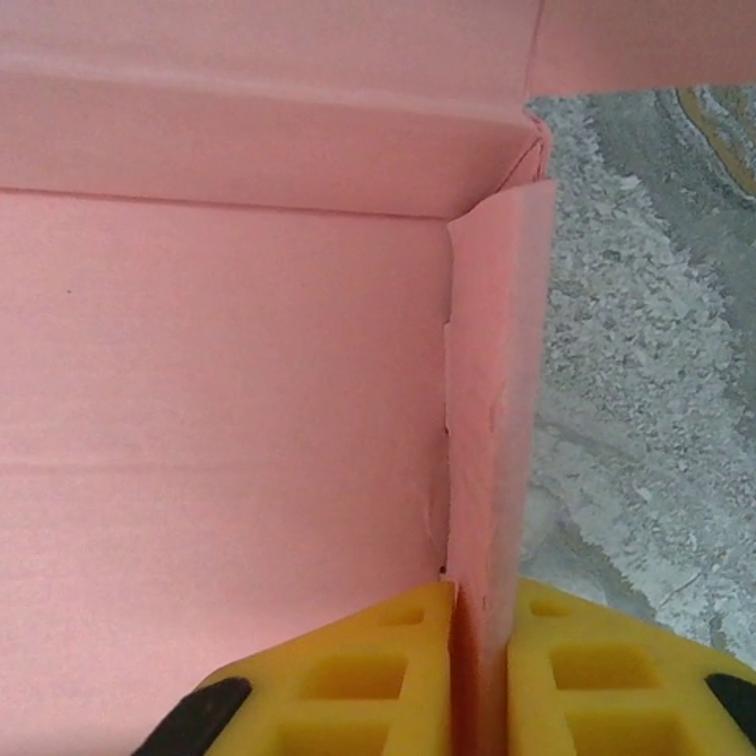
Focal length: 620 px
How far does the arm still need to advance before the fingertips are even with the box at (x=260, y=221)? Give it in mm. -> Along where the gripper points, the separation between its tips and the box is 27mm.
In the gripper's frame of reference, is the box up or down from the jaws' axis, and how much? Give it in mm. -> On the wrist cam picture, the box is away from where the fingers aim, vertically, by 53mm up.
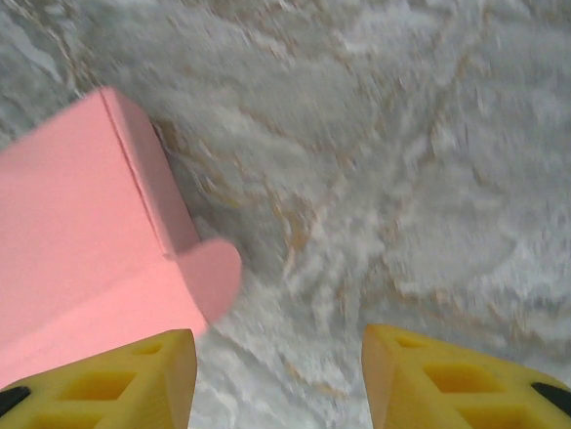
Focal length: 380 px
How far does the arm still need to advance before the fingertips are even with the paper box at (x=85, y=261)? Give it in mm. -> Along where the gripper points, the separation between its tips and the paper box is 92mm.
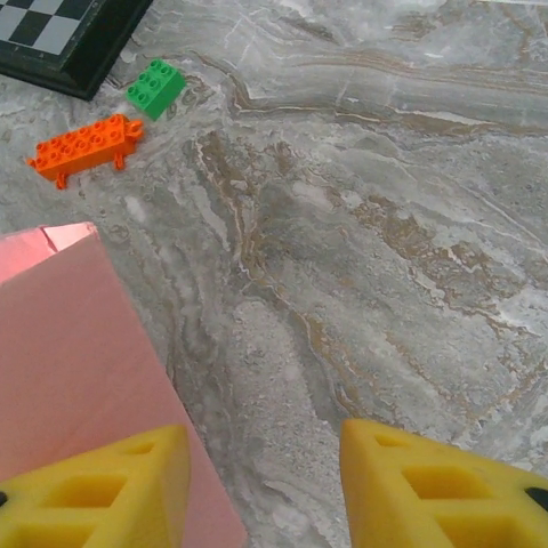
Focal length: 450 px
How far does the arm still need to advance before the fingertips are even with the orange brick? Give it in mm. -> Along where the gripper points, the separation between its tips and the orange brick is 345mm.
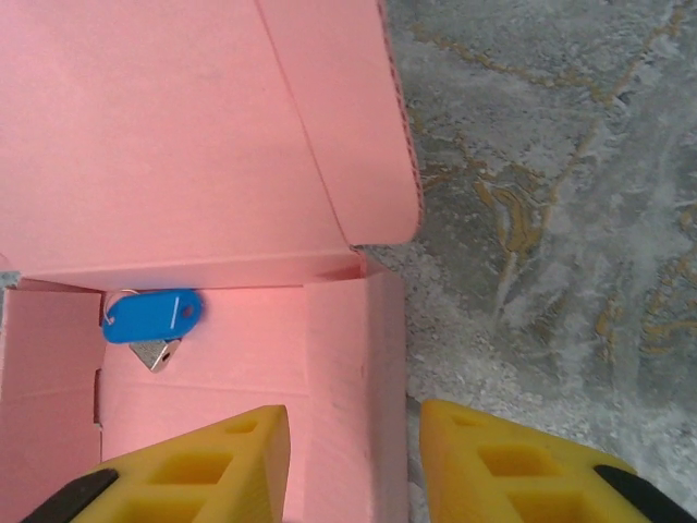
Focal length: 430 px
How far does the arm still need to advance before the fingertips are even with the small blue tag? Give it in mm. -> Along where the gripper points, the separation between its tips and the small blue tag is 83mm.
